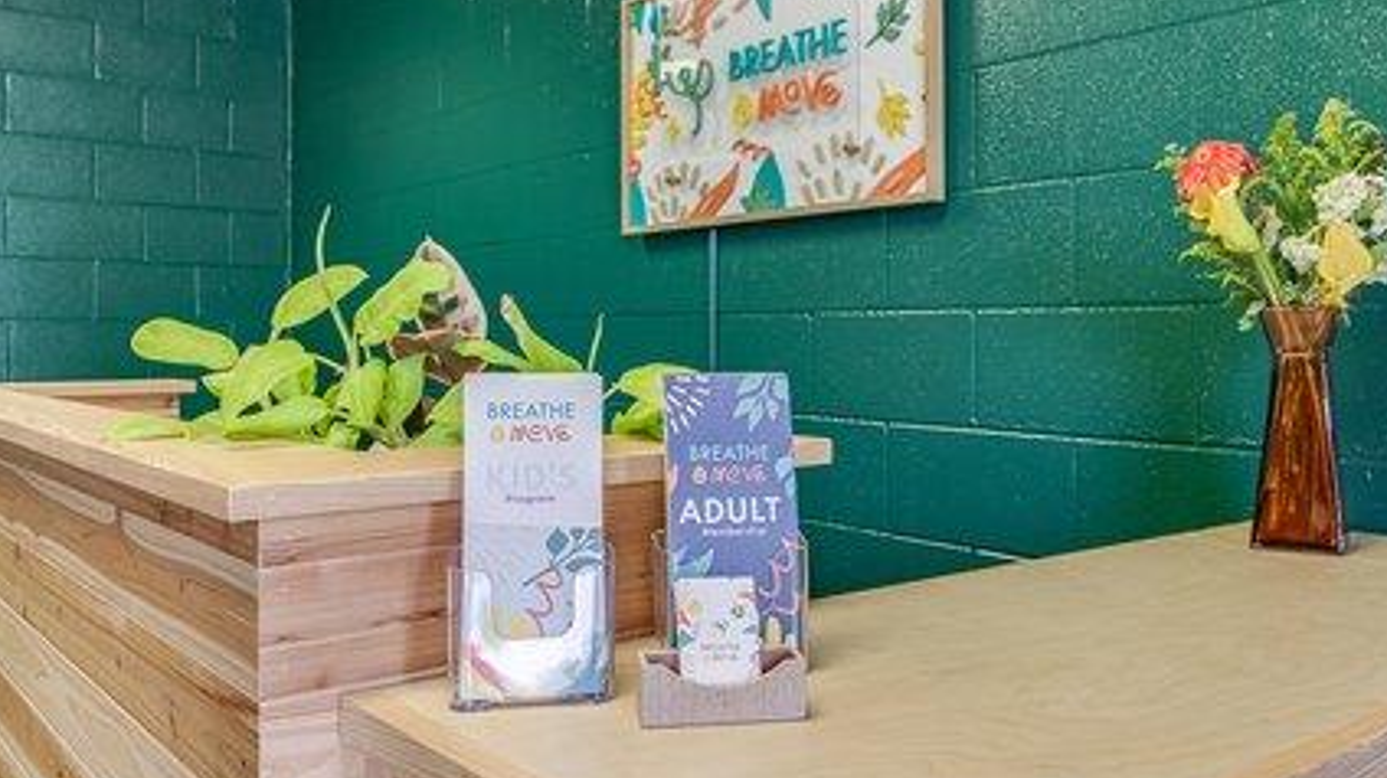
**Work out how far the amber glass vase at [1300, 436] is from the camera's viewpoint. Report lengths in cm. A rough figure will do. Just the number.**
149

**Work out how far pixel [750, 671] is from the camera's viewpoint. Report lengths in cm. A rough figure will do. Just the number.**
98

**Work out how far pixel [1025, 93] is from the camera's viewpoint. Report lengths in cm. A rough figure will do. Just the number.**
204

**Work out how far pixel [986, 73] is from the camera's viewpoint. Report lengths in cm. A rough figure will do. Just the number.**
210

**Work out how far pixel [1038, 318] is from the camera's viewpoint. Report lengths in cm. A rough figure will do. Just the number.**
204

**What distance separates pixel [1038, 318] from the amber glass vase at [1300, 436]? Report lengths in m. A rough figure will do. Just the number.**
0.58

